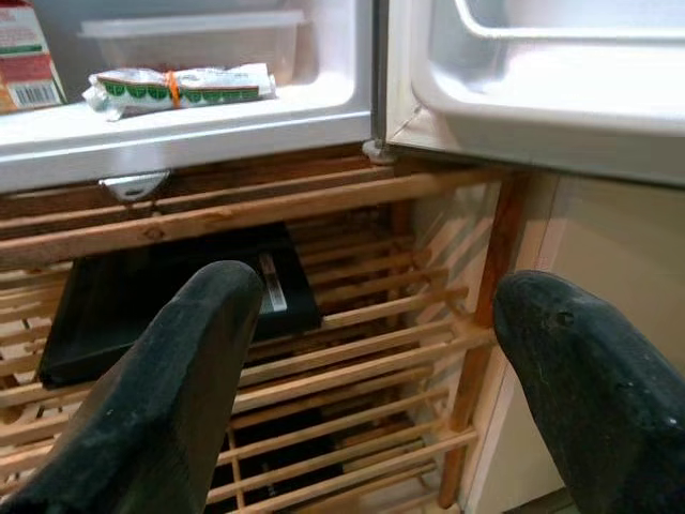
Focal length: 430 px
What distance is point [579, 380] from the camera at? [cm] Somewhere near 7 cm.
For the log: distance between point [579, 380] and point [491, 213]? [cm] Approximately 36 cm.
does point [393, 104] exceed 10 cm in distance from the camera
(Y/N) Y
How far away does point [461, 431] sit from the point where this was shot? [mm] 588 mm, roughly.
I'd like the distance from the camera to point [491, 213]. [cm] Somewhere near 41 cm.
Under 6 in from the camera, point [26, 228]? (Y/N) N
